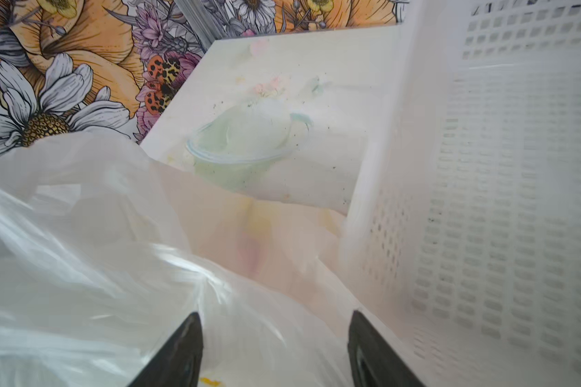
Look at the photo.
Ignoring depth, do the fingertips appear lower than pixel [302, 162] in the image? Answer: yes
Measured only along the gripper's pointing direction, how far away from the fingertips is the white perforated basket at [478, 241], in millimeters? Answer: 101 mm
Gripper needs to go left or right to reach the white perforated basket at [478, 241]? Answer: right
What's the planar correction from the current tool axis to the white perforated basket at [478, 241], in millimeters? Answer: right by 182 mm and down by 40 mm
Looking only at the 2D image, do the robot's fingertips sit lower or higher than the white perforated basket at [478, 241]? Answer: lower
